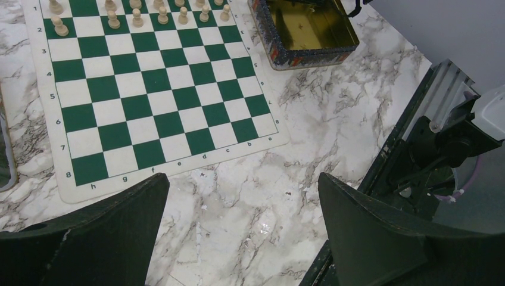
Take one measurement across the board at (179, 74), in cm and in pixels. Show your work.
True size ~ 33.3 cm
Edges: (42, 102), (259, 59)
Apparent size = sqrt((259 - 42)**2 + (102 - 59)**2) = 221 px
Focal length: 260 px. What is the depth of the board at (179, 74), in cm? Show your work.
Depth = focal length * true size / apparent size = 260 * 33.3 / 221 = 39.2 cm
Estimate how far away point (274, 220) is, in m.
0.387
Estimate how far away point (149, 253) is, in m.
0.122
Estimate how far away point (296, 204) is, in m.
0.406
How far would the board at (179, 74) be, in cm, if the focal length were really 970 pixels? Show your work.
Depth = focal length * true size / apparent size = 970 * 33.3 / 221 = 146.2 cm
